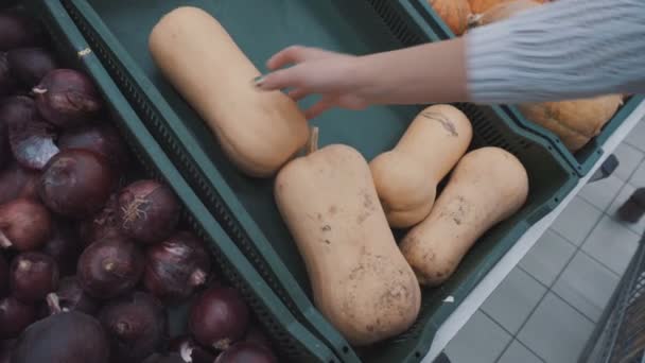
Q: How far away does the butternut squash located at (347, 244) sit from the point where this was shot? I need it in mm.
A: ~690 mm
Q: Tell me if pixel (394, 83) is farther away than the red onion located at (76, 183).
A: Nope
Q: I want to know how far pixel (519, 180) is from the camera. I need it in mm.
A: ~807 mm
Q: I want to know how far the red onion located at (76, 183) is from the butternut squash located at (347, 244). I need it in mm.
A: ~318 mm
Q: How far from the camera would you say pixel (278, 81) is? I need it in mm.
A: ~600 mm
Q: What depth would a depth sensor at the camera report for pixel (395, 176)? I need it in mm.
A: ~758 mm
